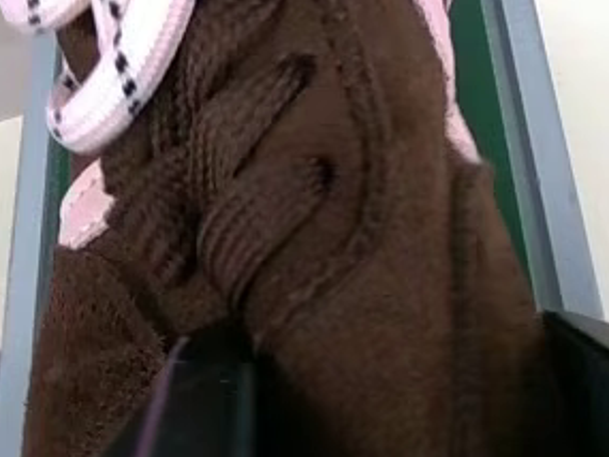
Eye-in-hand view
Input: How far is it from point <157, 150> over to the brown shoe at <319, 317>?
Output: Approx. 2.8 cm.
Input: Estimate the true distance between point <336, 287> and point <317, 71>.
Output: Approx. 2.4 cm.
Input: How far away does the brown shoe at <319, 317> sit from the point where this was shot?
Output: Approx. 8.1 cm.
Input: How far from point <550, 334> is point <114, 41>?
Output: Approx. 5.6 cm.
